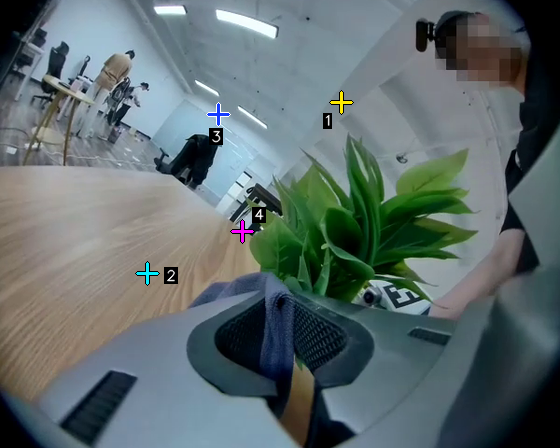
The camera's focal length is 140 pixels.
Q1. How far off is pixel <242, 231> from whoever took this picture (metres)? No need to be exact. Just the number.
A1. 0.7

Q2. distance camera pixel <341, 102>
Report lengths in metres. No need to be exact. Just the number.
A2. 1.0

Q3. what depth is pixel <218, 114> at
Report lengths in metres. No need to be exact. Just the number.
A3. 4.2

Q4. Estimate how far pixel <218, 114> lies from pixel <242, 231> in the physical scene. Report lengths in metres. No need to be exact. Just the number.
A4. 5.7

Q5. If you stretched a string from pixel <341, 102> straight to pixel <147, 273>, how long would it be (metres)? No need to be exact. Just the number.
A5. 1.7

